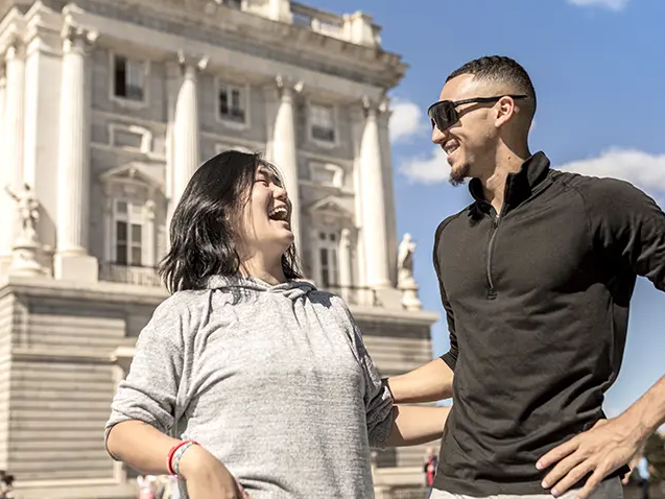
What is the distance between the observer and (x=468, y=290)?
9.66ft

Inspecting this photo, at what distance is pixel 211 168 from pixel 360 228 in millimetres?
29954

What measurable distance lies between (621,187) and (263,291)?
1.10 meters

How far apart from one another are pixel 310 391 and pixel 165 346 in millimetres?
426

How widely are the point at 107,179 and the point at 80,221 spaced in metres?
2.01

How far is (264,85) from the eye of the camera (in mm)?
31606

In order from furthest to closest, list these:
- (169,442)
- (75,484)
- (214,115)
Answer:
1. (214,115)
2. (75,484)
3. (169,442)

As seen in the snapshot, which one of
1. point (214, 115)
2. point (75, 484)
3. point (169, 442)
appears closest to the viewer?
point (169, 442)

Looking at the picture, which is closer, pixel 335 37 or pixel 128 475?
pixel 128 475

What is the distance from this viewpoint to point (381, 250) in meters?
32.4

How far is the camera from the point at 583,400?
2.69m

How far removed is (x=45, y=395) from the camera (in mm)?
23735

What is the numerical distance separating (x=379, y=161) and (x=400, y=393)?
3032cm

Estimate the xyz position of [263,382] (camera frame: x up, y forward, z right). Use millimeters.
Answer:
(-362, 2583, -188)

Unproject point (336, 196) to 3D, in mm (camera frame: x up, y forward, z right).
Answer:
(1816, 32644, 141)

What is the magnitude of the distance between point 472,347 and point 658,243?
62 cm

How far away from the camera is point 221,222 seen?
2945mm

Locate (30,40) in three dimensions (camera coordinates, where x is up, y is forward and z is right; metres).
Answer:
(5.99, 26.75, -8.63)

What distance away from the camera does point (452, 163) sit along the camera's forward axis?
3127 millimetres

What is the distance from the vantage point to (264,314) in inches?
108

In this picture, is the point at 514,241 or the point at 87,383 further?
the point at 87,383

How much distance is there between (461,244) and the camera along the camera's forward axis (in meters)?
3.05

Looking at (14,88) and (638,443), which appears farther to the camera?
(14,88)
